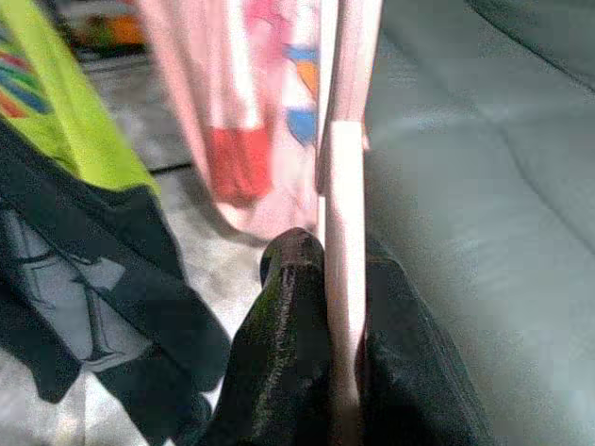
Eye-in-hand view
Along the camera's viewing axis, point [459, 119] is 621 mm out.
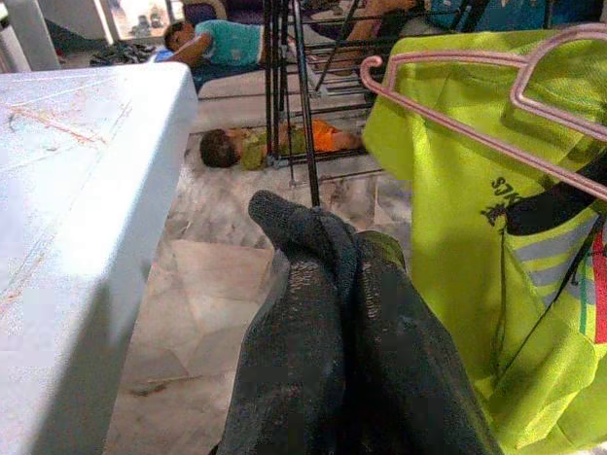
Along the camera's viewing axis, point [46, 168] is 241 mm out.
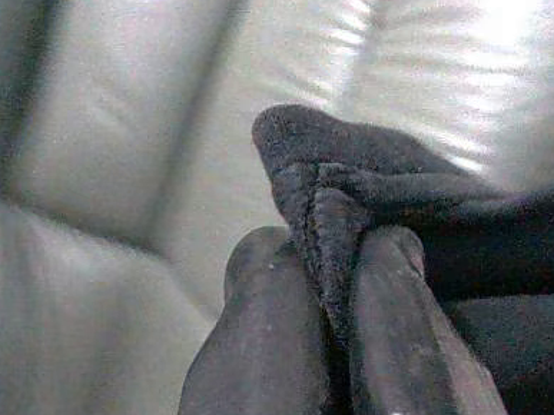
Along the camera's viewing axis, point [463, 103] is 447 mm out.
